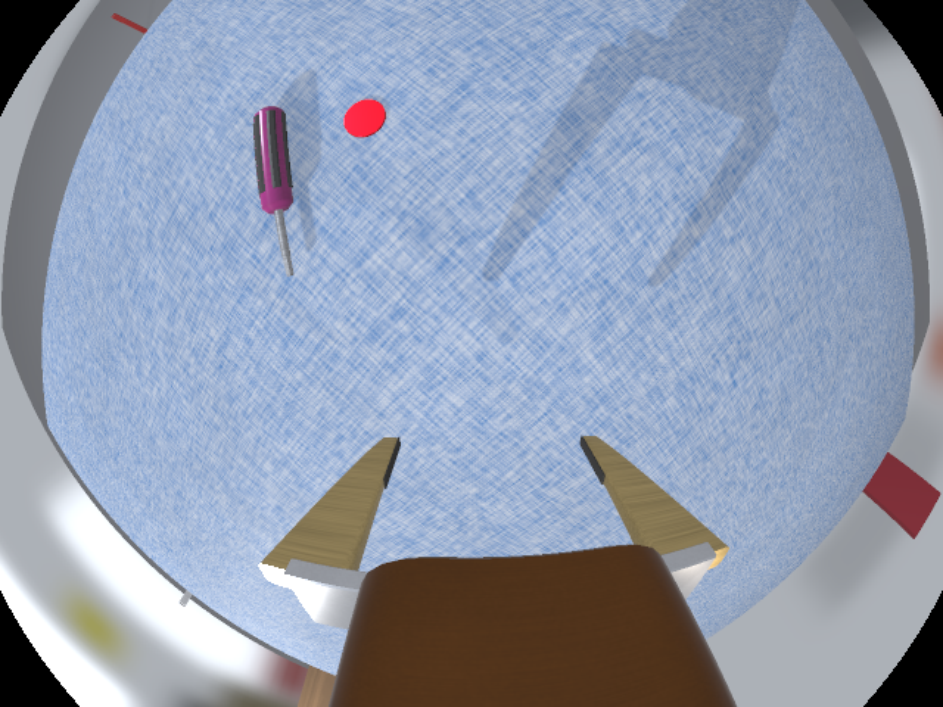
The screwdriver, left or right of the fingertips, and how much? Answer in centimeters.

left 10.2

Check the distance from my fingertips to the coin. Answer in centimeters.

16.6

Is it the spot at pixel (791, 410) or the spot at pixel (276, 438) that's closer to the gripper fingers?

spot at pixel (276, 438)

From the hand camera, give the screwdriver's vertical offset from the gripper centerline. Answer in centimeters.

up 12.3

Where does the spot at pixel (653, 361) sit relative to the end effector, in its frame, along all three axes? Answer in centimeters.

right 9.7, up 2.2, forward 4.2

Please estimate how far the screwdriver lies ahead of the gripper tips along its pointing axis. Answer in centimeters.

2.2

